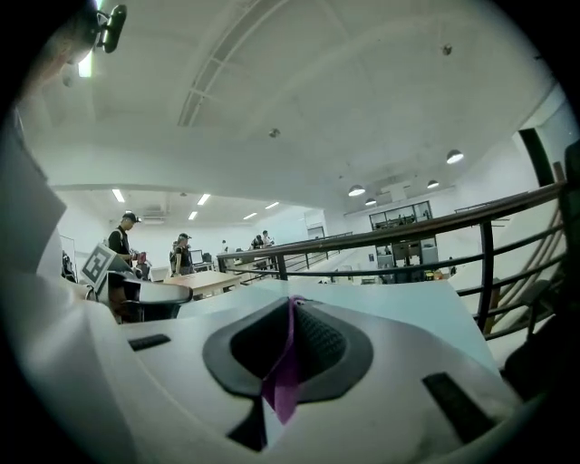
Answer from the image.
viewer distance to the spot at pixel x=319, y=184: 4.54 meters
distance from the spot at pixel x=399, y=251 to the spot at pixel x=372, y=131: 5.58 meters
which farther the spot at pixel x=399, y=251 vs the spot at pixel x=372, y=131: The spot at pixel x=399, y=251
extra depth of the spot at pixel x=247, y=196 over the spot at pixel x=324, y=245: 1.78 meters
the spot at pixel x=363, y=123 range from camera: 2.33 meters
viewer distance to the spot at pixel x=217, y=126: 2.12 meters
